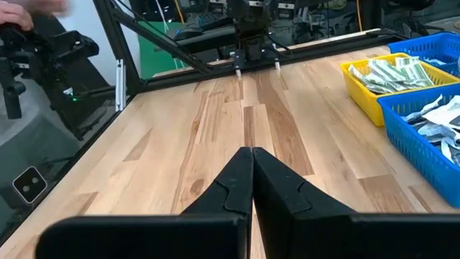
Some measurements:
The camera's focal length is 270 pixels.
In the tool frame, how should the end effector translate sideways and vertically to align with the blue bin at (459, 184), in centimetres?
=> In the gripper's frame, pointing the fingers straight at the blue bin at (459, 184) calls for a shift of 18.6 cm to the right and 8.1 cm down.
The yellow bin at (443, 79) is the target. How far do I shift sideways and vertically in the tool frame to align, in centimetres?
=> Move the gripper 28.6 cm to the right and 3.0 cm down.
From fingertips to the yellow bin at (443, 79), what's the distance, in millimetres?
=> It measures 389 mm.
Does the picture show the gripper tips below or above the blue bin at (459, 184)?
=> In the picture, the gripper tips are above the blue bin at (459, 184).
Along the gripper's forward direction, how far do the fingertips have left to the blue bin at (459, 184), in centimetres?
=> Estimated 9.3 cm.
